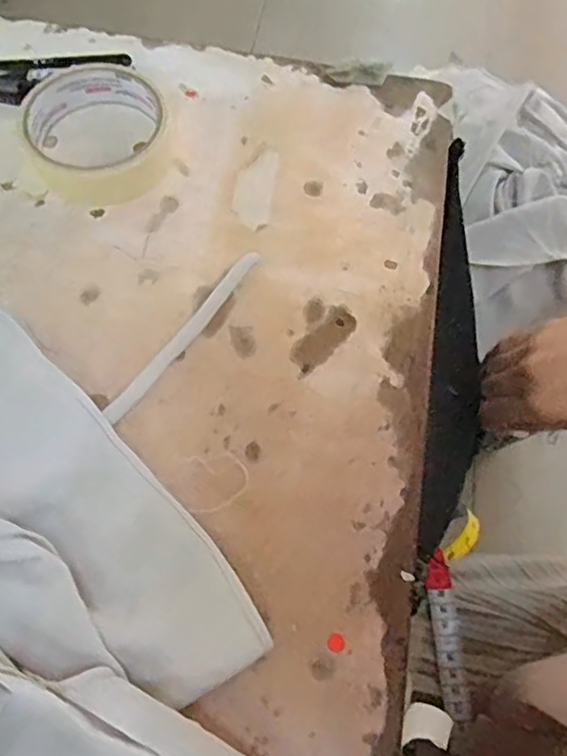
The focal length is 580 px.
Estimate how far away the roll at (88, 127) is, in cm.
35.6
